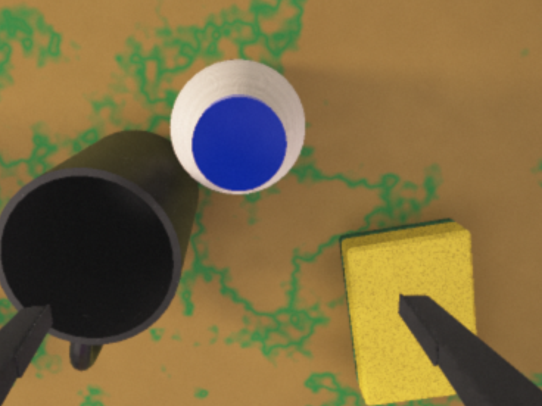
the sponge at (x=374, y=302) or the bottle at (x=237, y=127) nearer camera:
the bottle
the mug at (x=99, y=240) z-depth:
11.0 inches
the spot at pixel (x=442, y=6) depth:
10.7 inches
